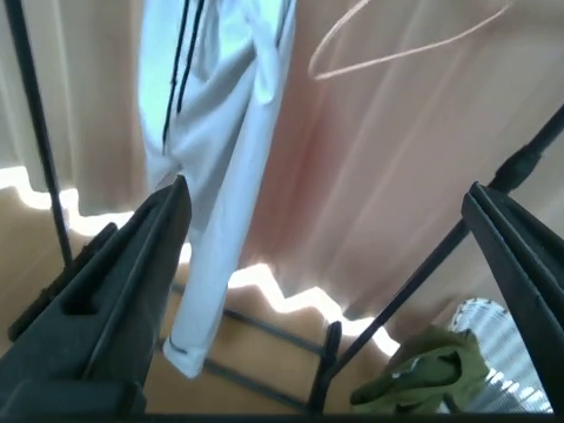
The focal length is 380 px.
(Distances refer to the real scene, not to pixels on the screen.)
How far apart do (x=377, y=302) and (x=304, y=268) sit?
23.6 centimetres

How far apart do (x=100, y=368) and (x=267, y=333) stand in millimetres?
965

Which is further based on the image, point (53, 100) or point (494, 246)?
point (53, 100)

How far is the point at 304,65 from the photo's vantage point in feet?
2.020

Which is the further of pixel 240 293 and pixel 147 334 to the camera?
pixel 240 293

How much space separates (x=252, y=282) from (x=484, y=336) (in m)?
0.606

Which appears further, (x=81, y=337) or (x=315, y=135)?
(x=315, y=135)

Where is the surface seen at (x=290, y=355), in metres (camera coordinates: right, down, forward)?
(0.025, 0.376, 0.986)

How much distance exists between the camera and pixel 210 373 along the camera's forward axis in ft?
3.041

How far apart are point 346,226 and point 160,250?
0.757 metres

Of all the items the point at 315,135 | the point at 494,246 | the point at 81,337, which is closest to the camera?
the point at 81,337

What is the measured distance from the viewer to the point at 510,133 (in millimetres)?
623

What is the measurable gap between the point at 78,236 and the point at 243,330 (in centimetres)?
51.2

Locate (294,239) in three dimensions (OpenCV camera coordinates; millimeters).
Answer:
(32, 68, 937)

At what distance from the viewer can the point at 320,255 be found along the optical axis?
0.959 meters

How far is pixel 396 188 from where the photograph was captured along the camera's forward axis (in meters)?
0.755

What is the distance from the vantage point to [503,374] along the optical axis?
711 millimetres

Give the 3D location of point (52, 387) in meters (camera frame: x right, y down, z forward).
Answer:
(-0.046, 0.035, 0.077)

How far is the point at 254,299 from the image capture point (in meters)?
1.060

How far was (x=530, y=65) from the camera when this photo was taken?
0.541 metres

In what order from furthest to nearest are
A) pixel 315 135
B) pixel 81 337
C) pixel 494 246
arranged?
pixel 315 135 > pixel 494 246 > pixel 81 337

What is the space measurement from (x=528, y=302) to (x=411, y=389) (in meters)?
0.507

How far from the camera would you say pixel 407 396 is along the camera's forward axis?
1.768ft
